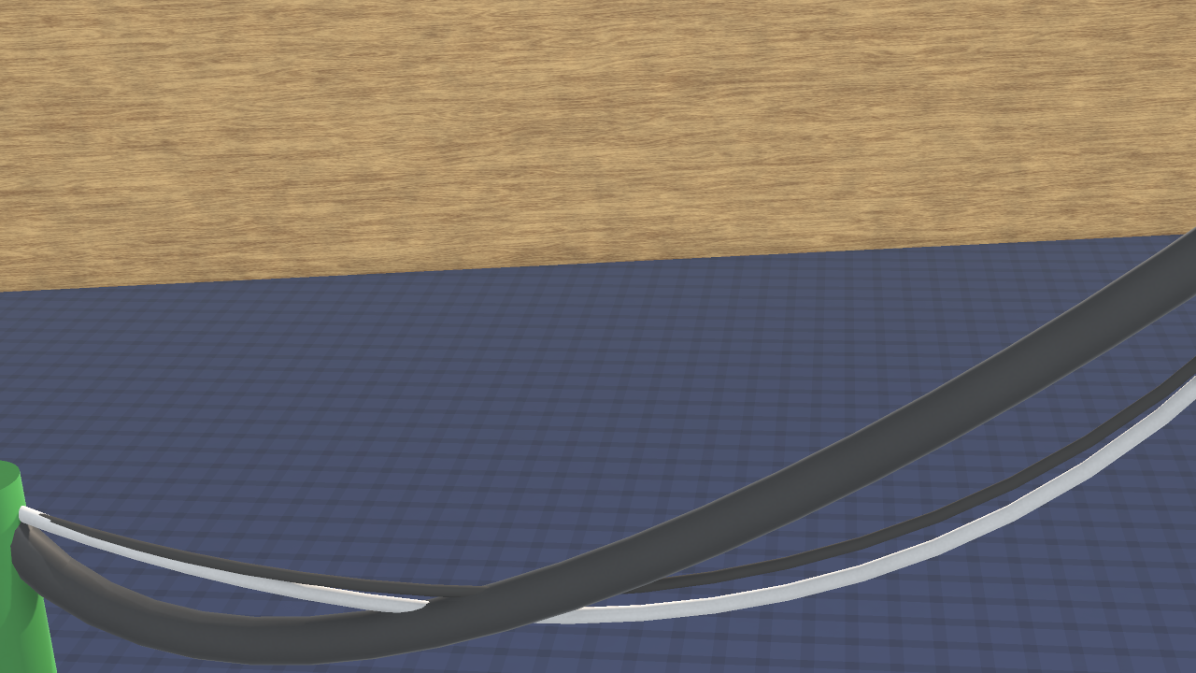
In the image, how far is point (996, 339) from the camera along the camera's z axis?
307.3 cm

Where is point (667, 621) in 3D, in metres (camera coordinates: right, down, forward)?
(0.091, 0.373, 2.234)

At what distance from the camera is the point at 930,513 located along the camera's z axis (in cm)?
40.6

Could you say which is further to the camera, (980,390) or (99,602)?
(99,602)

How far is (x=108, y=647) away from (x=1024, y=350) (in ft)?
6.644

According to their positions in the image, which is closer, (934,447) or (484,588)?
(934,447)

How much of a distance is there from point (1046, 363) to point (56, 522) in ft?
0.807

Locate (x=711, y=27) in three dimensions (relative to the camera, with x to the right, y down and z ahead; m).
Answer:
(0.224, -0.609, 3.361)

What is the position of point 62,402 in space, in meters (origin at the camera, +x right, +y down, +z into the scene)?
(-0.935, 0.115, 2.974)

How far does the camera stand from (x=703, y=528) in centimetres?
40.9

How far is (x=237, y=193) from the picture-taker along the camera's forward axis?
3.453 m

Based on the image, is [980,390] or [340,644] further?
[340,644]

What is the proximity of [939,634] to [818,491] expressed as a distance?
185.3 cm

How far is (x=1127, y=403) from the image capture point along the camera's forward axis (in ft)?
9.192

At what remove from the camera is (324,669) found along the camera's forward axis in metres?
2.159

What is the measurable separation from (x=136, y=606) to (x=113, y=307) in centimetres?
308.5

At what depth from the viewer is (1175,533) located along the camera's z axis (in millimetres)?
2397

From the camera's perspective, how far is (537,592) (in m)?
0.420

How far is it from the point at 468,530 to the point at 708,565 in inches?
14.38

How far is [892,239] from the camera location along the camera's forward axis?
354.2 cm
